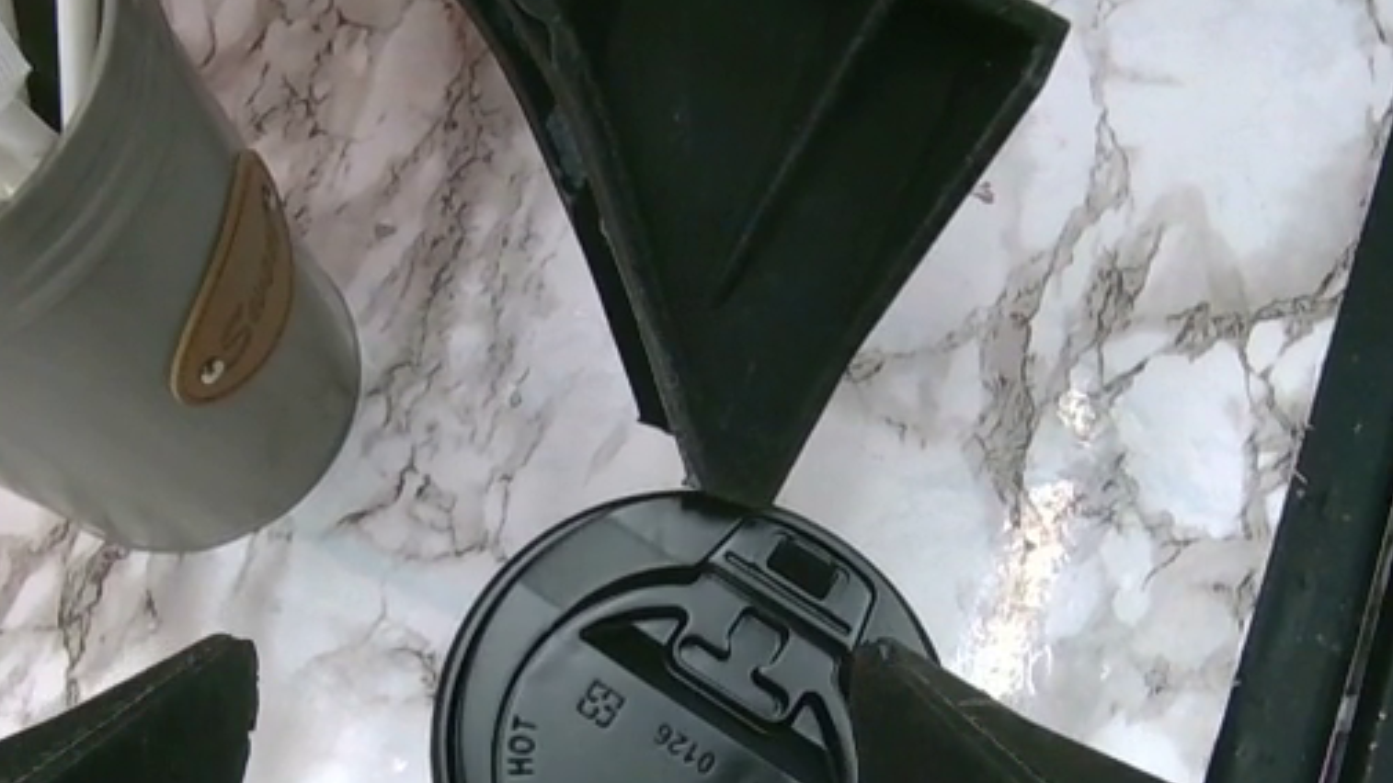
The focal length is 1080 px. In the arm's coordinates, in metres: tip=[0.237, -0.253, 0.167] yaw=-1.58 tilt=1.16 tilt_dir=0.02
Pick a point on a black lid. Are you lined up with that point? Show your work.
Black lid: pixel (671, 767)
Spot straight below the gripper: (568, 697)
Error right in the image ≈ 0.017 m
Error up in the image ≈ -0.012 m
Image right, in the arm's axes = (cos(yaw), sin(yaw)) = (cos(-1.58), sin(-1.58)) = (-0.009, -1.000)
Image up, in the arm's axes = (-sin(yaw), cos(yaw)) = (1.000, -0.009)
Move = error right · image right + error up · image up = 0.017 · (-0.009, -1.000) + (-0.012) · (1.000, -0.009) = (-0.012, -0.017) m
Target = tip + move = (0.237, -0.253) + (-0.012, -0.017) = (0.225, -0.270) m
Distance to move = √((-0.012)² + (-0.017)²) = 0.021 m
Lined up (within 0.02 m)? 0.021 ≥ 0.02, so no
